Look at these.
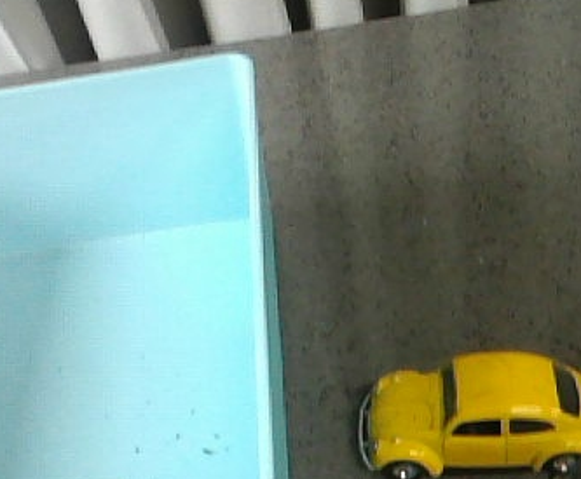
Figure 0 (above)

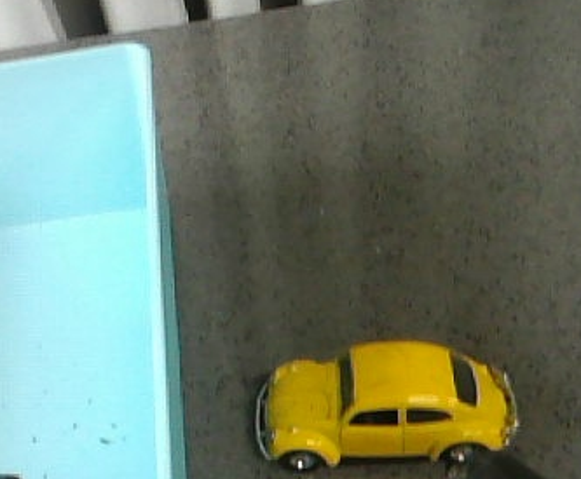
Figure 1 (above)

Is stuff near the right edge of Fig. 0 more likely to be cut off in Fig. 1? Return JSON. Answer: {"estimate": "no"}
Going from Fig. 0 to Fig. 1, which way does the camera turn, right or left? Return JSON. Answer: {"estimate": "right"}
